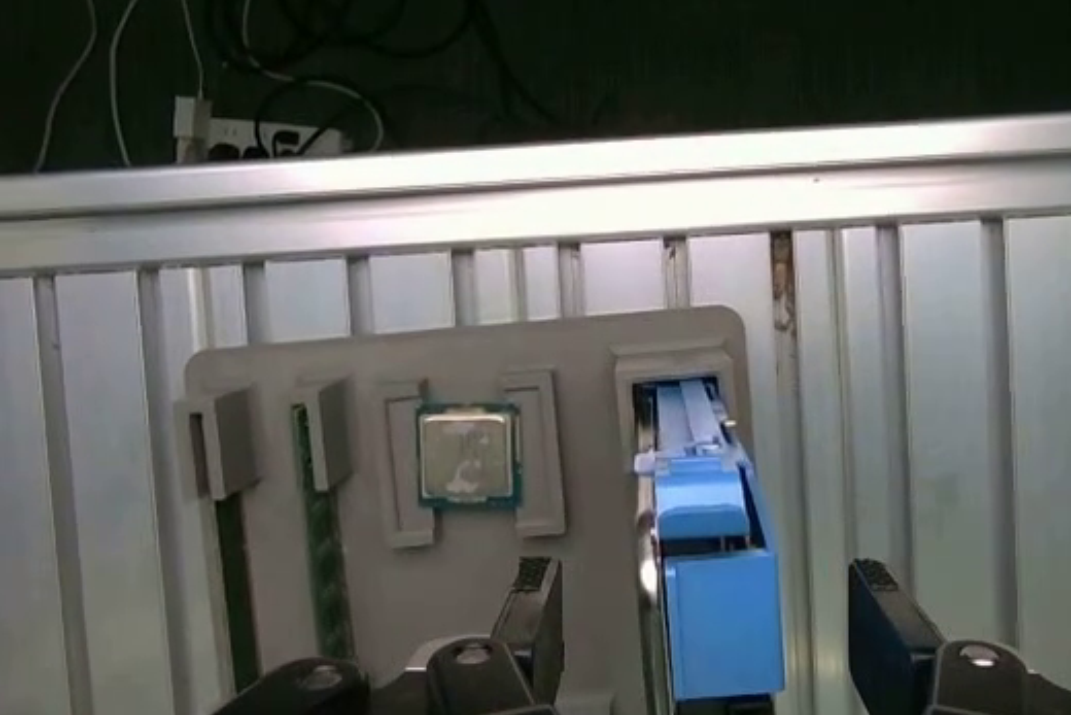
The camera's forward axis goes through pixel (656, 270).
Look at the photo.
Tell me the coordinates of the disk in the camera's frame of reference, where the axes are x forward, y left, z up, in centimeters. 14.9, -1.1, -5.2
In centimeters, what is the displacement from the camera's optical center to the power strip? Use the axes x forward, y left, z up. 112.3, 56.5, 18.2
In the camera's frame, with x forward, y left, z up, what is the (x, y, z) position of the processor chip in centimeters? 28.7, 6.7, -6.6
